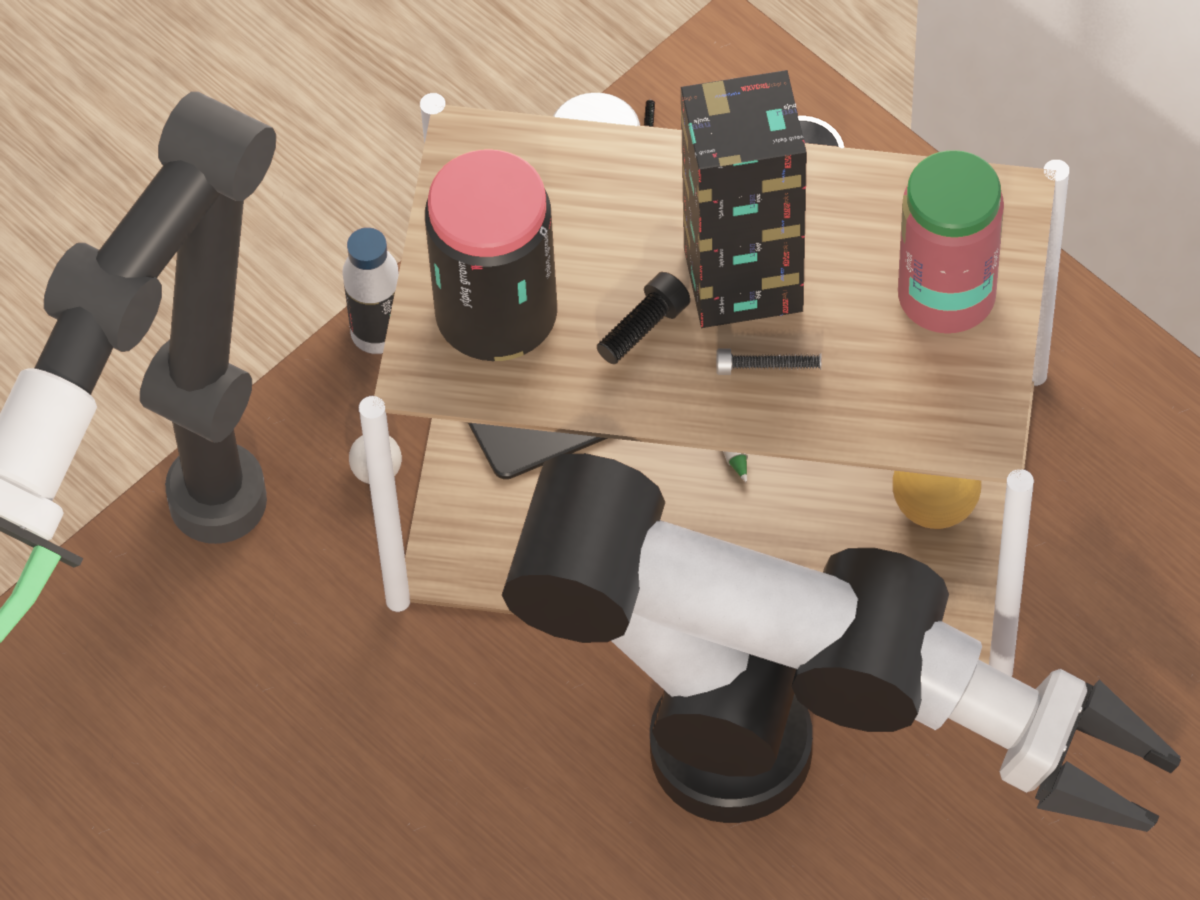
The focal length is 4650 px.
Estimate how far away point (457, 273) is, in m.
3.16
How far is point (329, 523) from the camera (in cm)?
351.8
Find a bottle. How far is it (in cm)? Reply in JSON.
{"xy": [369, 288], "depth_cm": 351.5}
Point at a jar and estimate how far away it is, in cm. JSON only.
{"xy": [491, 255], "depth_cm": 313.6}
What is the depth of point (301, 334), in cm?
435.7
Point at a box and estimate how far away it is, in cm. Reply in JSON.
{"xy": [743, 198], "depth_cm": 312.9}
